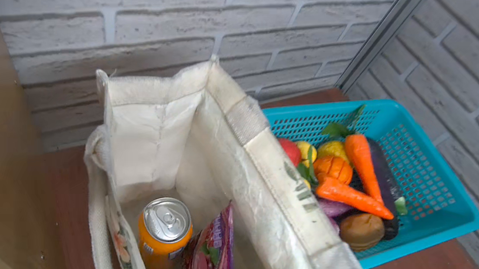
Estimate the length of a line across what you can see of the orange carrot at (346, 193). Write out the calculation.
Physical size: about 12.1 cm
Opposite edges: (318, 184), (385, 207)
Apparent size = sqrt((385 - 318)^2 + (207 - 184)^2) = 71 px
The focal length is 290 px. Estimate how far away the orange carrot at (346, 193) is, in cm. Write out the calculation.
Depth = focal length * physical size / apparent size = 290 * 12.1 / 71 = 49.4 cm
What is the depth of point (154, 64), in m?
0.47
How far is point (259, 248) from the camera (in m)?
0.29
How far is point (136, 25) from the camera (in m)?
0.41
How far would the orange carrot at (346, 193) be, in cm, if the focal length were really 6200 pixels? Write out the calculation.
Depth = focal length * physical size / apparent size = 6200 * 12.1 / 71 = 1056.6 cm
